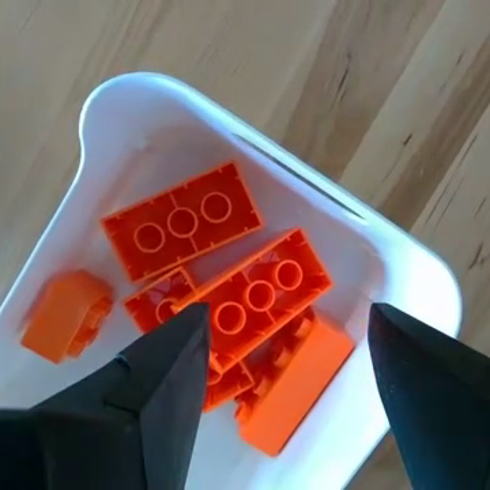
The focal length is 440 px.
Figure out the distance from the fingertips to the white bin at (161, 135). Around 14.1 cm
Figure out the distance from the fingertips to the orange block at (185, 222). Around 9.5 cm
